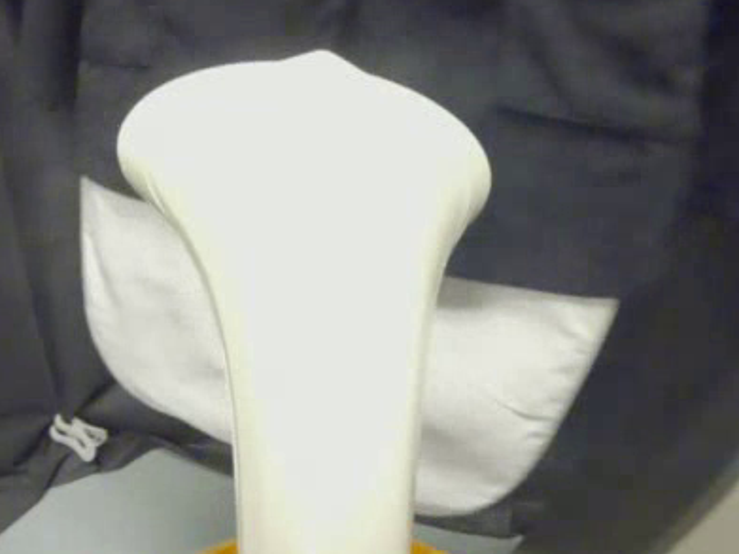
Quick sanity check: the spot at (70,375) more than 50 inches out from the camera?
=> No
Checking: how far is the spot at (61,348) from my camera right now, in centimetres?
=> About 78 centimetres
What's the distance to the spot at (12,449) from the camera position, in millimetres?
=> About 727 millimetres
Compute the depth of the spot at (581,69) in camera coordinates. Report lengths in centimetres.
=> About 19 centimetres
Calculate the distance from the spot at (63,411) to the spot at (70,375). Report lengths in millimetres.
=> About 73 millimetres
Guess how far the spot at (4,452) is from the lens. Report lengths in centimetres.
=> About 72 centimetres
